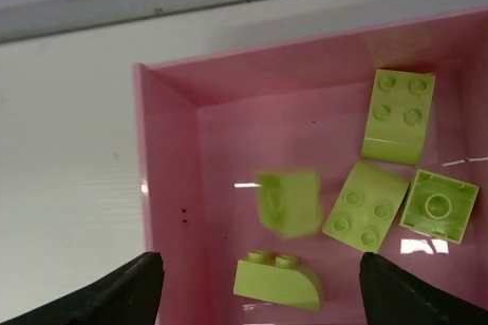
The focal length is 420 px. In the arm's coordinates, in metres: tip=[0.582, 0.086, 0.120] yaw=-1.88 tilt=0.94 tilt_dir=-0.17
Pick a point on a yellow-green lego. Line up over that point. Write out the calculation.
Yellow-green lego: at (400, 108)
Going straight down, the gripper lands at: (294, 250)
Gap right in the image ≈ 0.060 m
Gap up in the image ≈ 0.077 m
Image right, in the arm's axes = (cos(yaw), sin(yaw)) = (cos(-1.88), sin(-1.88)) = (-0.304, -0.953)
Image up, in the arm's axes = (-sin(yaw), cos(yaw)) = (0.953, -0.304)
Move = gap right * image right + gap up * image up = 0.060 * (-0.304, -0.953) + 0.077 * (0.953, -0.304) = (0.055, -0.081) m
New position = tip + move = (0.582, 0.086) + (0.055, -0.081) = (0.637, 0.005) m
Distance to move = sqrt(0.055^2 + (-0.081)^2) = 0.098 m
Lined up to begin with (within 0.02 m)? 0.098 >= 0.02, so no
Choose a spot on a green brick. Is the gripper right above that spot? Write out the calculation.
Green brick: at (439, 203)
Going straight down, the gripper lands at: (294, 250)
Gap right in the image ≈ 0.078 m
Gap up in the image ≈ 0.026 m
Image right, in the arm's axes = (cos(yaw), sin(yaw)) = (cos(-1.88), sin(-1.88)) = (-0.304, -0.953)
Image up, in the arm's axes = (-sin(yaw), cos(yaw)) = (0.953, -0.304)
Move = gap right * image right + gap up * image up = 0.078 * (-0.304, -0.953) + 0.026 * (0.953, -0.304) = (0.001, -0.082) m
New position = tip + move = (0.582, 0.086) + (0.001, -0.082) = (0.583, 0.004) m
Distance to move = sqrt(0.001^2 + (-0.082)^2) = 0.082 m
Lined up (within 0.02 m)? 0.082 >= 0.02, so no
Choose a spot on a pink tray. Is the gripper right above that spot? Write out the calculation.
Pink tray: at (222, 118)
Going straight down, the gripper lands at: (294, 250)
Gap right in the image ≈ -0.045 m
Gap up in the image ≈ 0.083 m
Image right, in the arm's axes = (cos(yaw), sin(yaw)) = (cos(-1.88), sin(-1.88)) = (-0.304, -0.953)
Image up, in the arm's axes = (-sin(yaw), cos(yaw)) = (0.953, -0.304)
Move = gap right * image right + gap up * image up = -0.045 * (-0.304, -0.953) + 0.083 * (0.953, -0.304) = (0.093, 0.018) m
New position = tip + move = (0.582, 0.086) + (0.093, 0.018) = (0.675, 0.104) m
Distance to move = sqrt(0.093^2 + 0.018^2) = 0.095 m
Lined up (within 0.02 m)? 0.095 >= 0.02, so no
